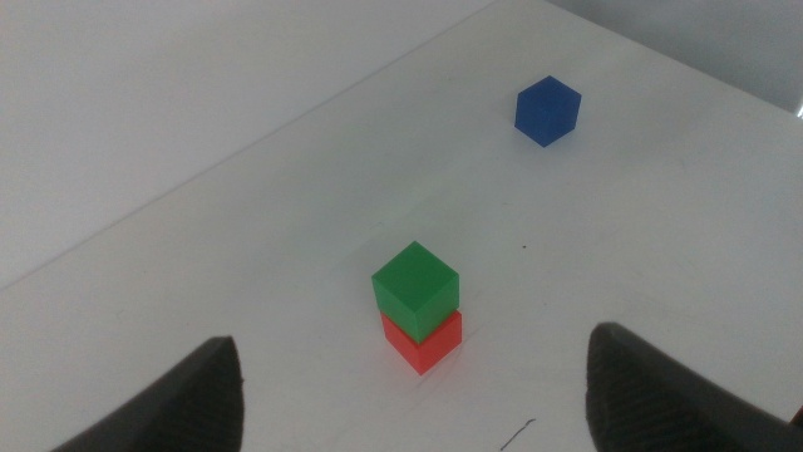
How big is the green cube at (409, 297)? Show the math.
True size ≈ 6.7 cm
Opposite edges: (389, 318), (444, 262)
Size in pixels = √((444 − 389)² + (318 − 262)²) = 78 px
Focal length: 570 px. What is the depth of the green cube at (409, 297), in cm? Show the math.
Depth = focal length × true size ÷ size in pixels = 570 × 6.7 ÷ 78 = 49.0 cm
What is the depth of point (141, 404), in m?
0.09
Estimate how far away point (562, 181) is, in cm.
65.3
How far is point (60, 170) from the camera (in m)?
0.58
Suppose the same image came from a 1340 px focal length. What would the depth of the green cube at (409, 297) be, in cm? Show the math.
Depth = focal length × true size ÷ size in pixels = 1340 × 6.7 ÷ 78 = 115.1 cm
